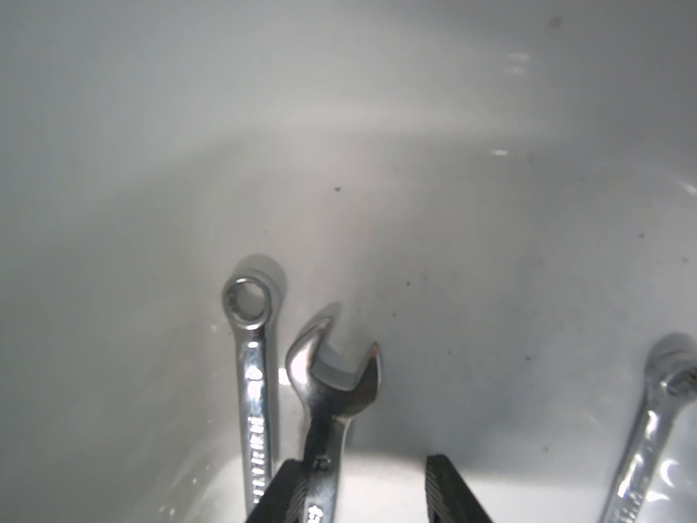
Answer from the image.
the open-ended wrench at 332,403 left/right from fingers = left: 8 mm
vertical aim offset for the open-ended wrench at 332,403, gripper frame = up: 20 mm
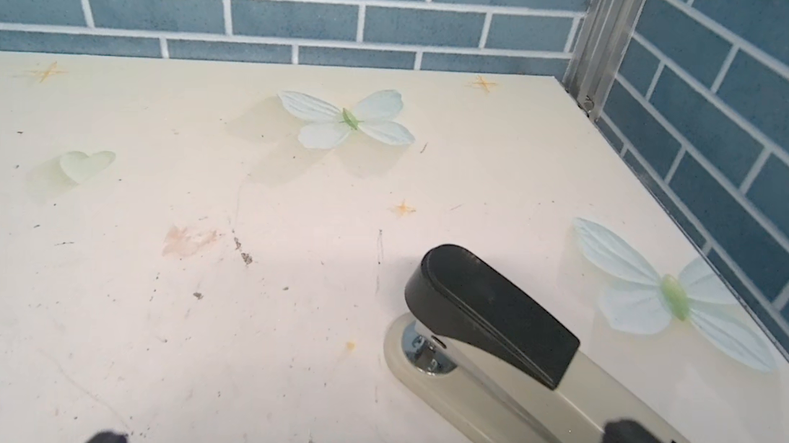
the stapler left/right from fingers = right: 51 mm
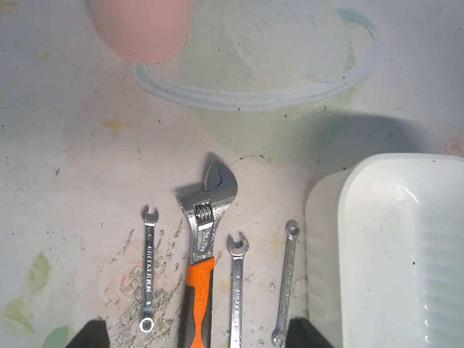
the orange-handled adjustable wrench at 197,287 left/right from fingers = right: 1 mm
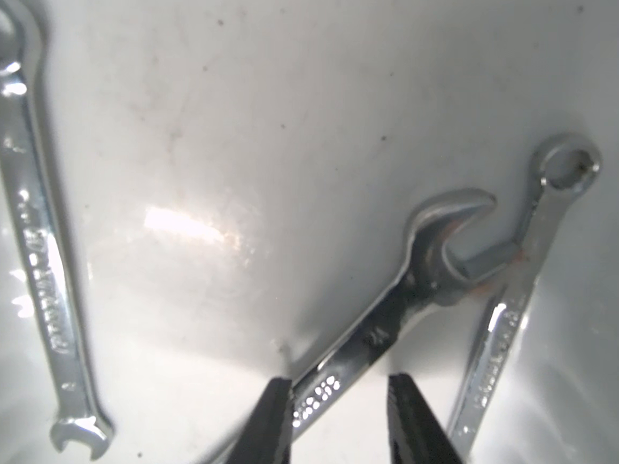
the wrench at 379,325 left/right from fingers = right: 13 mm
